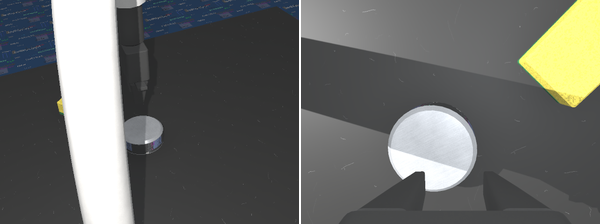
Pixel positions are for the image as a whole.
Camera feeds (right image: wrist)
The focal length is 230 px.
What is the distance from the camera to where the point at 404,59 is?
0.233 meters

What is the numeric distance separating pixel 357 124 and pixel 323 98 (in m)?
0.045

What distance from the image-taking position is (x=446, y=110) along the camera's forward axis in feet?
0.678

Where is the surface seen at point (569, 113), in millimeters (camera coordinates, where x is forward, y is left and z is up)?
(233, -123, -2)

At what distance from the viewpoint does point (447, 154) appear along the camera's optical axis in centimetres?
21.1

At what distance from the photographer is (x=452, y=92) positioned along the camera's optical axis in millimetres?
236

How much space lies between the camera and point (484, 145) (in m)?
0.243

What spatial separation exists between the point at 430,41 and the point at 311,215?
0.245m

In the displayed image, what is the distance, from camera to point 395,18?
228 millimetres

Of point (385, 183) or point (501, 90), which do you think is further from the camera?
point (385, 183)

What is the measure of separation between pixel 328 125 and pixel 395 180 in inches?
3.79

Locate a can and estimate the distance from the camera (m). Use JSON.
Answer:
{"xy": [434, 145], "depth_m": 0.210}

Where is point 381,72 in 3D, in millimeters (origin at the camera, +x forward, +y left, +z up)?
(237, 72, 41)

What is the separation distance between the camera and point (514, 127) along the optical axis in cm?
23.9

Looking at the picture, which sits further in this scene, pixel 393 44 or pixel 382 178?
pixel 382 178

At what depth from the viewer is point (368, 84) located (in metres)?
0.240

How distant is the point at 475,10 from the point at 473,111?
0.100 meters

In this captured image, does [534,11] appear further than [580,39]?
Yes

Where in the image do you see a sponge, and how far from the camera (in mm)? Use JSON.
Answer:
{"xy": [568, 54], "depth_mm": 192}
